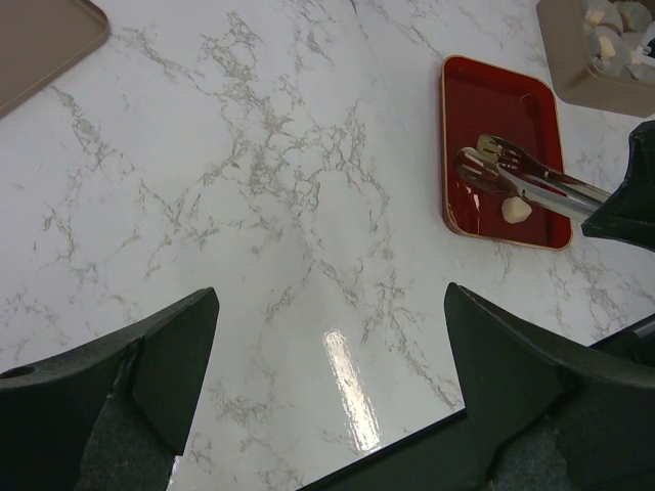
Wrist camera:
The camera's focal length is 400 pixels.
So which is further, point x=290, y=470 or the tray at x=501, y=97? the tray at x=501, y=97
